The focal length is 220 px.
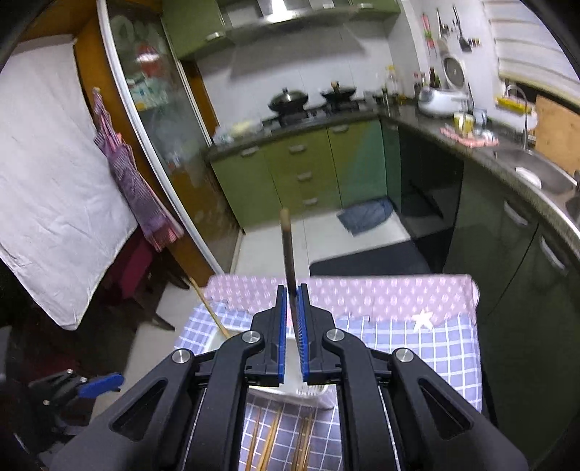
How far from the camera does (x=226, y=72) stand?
1493 mm

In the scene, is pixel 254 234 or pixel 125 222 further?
pixel 254 234

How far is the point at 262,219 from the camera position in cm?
188.0

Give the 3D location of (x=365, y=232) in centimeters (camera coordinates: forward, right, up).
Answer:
(160.8, 57.6, 5.5)

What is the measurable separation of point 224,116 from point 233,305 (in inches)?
72.89

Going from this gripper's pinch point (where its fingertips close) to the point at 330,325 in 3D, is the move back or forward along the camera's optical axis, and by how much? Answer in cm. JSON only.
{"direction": "back", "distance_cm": 4.3}

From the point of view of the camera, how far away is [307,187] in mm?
1677

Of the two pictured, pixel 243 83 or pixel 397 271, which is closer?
pixel 397 271

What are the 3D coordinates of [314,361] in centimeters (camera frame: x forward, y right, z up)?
(6.9, 0.9, -4.2)

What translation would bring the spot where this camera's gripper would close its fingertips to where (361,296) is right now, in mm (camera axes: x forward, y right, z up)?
(273, 140, -74)

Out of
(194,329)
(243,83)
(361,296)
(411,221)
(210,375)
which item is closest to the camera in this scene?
(210,375)

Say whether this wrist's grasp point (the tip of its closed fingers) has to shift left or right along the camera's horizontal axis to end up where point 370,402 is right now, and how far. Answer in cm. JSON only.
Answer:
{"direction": "right", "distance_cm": 2.2}

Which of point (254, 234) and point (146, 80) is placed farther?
point (254, 234)

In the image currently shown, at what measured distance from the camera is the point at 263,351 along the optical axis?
7.4 cm

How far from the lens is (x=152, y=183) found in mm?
1024

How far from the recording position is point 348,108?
4.693 feet

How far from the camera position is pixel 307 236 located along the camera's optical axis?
5.707ft

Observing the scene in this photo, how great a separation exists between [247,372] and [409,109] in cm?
166.7

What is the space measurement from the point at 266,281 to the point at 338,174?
1.318 m

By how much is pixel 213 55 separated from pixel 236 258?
5.938 ft

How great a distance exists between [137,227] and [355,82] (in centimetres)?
205.1

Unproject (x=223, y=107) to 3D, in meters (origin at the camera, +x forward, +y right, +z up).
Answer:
(1.696, -0.579, 1.185)

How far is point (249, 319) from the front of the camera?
0.435 metres

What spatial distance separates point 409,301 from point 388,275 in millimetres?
978

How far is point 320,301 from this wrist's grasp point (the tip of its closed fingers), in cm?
31.1

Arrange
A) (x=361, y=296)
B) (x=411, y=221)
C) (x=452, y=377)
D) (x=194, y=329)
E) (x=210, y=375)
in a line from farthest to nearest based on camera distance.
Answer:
1. (x=411, y=221)
2. (x=194, y=329)
3. (x=361, y=296)
4. (x=452, y=377)
5. (x=210, y=375)

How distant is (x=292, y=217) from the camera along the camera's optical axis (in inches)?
73.62
